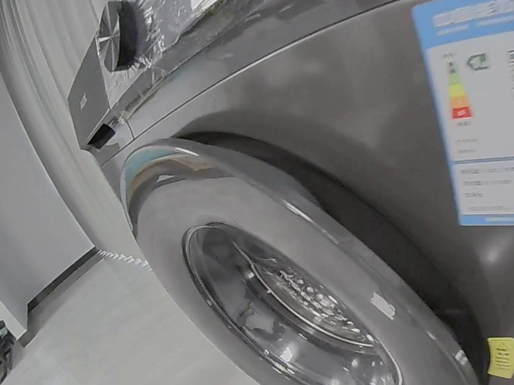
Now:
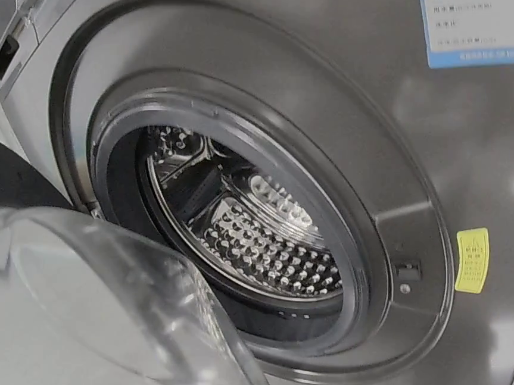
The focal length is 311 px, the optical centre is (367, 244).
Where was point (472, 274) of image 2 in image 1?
[502, 365]
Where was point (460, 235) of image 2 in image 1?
[491, 339]
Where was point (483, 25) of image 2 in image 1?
[506, 196]
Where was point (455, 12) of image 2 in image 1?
[481, 185]
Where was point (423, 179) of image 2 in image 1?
[458, 294]
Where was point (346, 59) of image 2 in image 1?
[394, 210]
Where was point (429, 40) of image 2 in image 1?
[459, 206]
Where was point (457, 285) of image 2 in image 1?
[490, 371]
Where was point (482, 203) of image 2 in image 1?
[508, 319]
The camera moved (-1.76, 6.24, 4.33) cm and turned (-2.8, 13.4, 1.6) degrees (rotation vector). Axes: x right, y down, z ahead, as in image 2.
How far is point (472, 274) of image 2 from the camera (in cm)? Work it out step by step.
Same point in image 1: (502, 365)
Lens distortion: too large to triangulate
Depth ≈ 20.8 cm
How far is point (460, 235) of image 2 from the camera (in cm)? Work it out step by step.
Same point in image 1: (491, 339)
Lens distortion: too large to triangulate
Depth ≈ 19.0 cm
